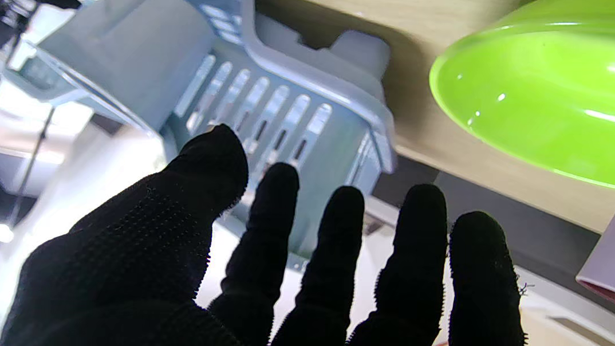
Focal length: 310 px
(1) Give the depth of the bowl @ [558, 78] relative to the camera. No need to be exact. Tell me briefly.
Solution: The range from the camera to the bowl @ [558, 78] is 19 cm.
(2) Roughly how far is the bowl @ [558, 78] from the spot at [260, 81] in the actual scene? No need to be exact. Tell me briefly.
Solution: The real-world distance between the bowl @ [558, 78] and the spot at [260, 81] is approximately 20 cm.
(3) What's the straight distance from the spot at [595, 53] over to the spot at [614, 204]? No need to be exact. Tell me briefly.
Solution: Measured point to point, the spot at [595, 53] and the spot at [614, 204] are 25 cm apart.
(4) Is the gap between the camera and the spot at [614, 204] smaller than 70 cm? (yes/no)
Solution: Yes.
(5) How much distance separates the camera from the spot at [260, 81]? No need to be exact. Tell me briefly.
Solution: The spot at [260, 81] appears at a camera distance of 27 cm.
